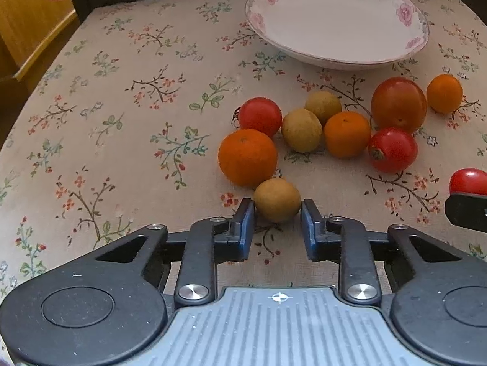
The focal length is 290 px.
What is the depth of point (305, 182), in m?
0.182
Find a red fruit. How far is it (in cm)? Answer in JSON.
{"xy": [470, 180], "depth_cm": 13.2}
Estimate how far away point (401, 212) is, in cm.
16.7
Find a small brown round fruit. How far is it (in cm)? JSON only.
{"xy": [277, 199], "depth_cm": 15.1}
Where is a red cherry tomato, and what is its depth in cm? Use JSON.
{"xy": [391, 149], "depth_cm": 16.8}
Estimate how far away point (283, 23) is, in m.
0.277
